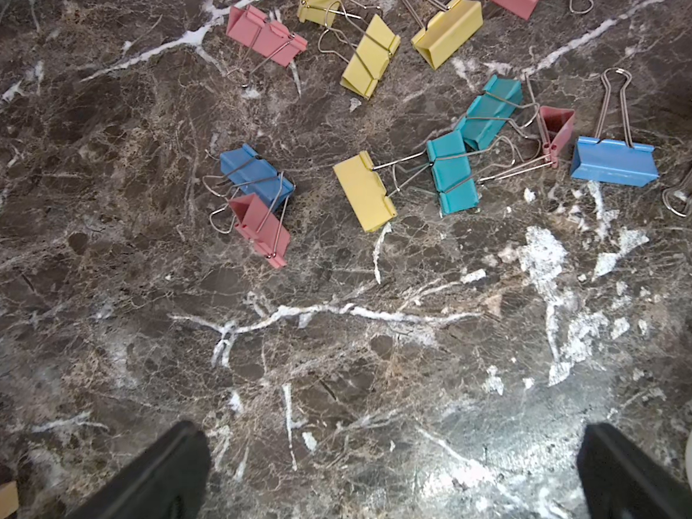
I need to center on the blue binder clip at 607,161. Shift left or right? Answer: right
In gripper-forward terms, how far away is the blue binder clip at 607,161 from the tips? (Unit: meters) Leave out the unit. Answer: 0.195
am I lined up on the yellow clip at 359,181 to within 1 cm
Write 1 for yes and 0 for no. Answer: 0
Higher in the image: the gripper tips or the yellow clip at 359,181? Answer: the yellow clip at 359,181
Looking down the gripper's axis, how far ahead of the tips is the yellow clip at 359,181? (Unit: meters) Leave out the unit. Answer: 0.200
